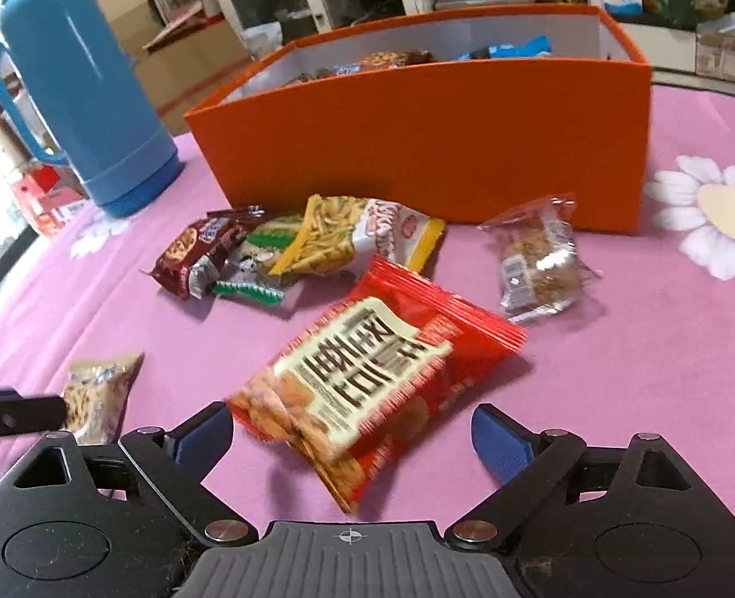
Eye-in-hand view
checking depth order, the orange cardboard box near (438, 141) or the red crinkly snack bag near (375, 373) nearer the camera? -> Going with the red crinkly snack bag.
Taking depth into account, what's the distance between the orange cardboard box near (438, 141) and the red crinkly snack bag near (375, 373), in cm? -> 13.1 centimetres
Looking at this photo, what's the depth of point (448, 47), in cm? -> Somewhere near 31.8 centimetres.
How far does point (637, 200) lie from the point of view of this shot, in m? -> Maybe 0.197 metres.
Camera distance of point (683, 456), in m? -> Maybe 0.128 metres.
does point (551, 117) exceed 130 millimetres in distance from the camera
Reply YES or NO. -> YES.
